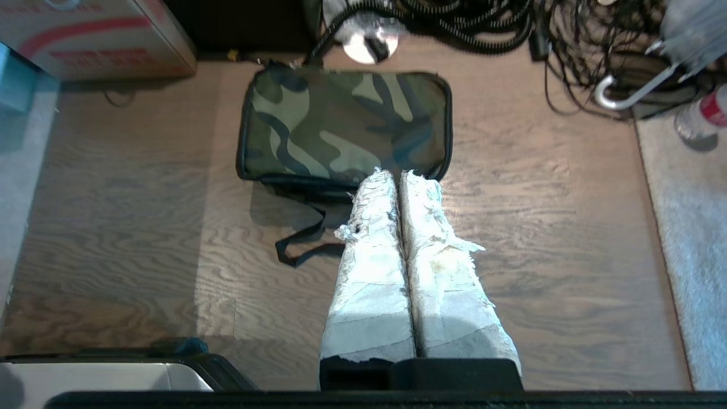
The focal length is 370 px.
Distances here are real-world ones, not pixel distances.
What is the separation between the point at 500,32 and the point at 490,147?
26.0 centimetres

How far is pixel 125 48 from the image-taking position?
0.681 meters

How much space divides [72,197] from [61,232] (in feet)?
0.229

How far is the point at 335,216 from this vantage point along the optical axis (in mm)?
684

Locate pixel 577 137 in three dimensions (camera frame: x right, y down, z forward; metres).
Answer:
(0.411, -0.137, 0.699)

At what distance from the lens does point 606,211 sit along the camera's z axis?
26.05 inches

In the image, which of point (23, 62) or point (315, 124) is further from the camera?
point (23, 62)

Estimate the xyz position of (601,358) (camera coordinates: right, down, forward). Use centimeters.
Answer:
(39.4, 24.9, 60.3)

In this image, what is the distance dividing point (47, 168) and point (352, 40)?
2.241ft

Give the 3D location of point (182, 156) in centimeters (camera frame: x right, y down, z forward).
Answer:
(-36.7, -10.5, 73.6)

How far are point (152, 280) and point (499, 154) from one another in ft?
2.276

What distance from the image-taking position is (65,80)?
0.786 metres

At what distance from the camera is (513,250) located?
25.70 inches

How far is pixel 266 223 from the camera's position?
27.23 inches

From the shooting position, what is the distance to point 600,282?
2.073 feet

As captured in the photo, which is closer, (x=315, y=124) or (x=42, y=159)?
(x=315, y=124)

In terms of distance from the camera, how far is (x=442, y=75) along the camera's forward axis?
74.8cm

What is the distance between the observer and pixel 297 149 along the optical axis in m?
0.532

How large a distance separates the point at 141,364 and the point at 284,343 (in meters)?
0.274

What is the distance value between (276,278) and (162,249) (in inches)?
9.02
